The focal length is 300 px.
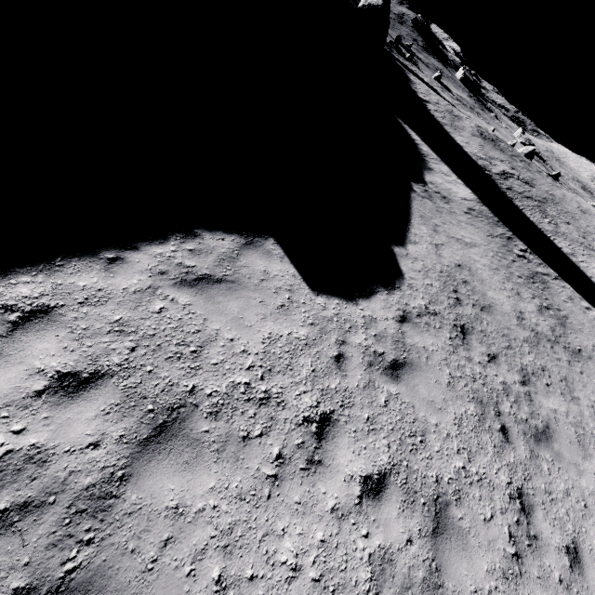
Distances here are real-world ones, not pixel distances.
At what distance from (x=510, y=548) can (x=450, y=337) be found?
14.2ft

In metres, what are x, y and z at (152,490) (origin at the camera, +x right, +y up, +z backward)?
(-1.54, -2.04, -3.15)

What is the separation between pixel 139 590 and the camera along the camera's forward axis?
268 cm

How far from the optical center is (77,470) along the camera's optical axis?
299 cm

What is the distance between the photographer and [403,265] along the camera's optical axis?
9070 mm

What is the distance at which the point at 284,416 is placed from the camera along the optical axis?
4.31 meters

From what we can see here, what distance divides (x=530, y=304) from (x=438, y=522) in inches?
424

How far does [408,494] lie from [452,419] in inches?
81.8

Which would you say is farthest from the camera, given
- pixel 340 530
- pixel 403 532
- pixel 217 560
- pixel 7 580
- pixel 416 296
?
pixel 416 296

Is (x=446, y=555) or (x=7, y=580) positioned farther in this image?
(x=446, y=555)

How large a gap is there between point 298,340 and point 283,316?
1.82ft

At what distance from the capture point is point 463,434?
18.9 feet

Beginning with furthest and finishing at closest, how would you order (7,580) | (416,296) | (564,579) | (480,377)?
(416,296) → (480,377) → (564,579) → (7,580)

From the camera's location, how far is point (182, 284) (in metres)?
5.00

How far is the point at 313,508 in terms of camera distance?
12.2ft

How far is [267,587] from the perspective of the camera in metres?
3.07

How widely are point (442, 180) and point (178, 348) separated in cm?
1757

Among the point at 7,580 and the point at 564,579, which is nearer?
the point at 7,580

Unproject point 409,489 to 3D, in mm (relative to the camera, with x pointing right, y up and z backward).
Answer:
(1686, -2889, -4477)

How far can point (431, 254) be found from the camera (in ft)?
34.8

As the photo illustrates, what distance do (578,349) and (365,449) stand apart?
11498 millimetres

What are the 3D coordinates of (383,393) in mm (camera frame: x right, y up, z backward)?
(1582, -1770, -5473)

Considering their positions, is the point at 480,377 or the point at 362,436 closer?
the point at 362,436
